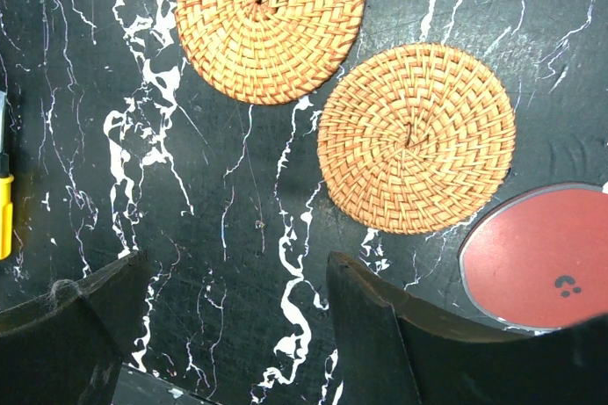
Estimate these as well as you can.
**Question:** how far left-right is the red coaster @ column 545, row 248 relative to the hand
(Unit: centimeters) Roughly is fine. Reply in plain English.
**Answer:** Measured left/right from the fingertips, the red coaster @ column 545, row 248 sits 16 cm to the right.

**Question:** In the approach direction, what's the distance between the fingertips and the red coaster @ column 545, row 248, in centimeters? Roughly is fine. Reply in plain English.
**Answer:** Along the tool axis, the red coaster @ column 545, row 248 sits beyond the tool tip by 3 cm.

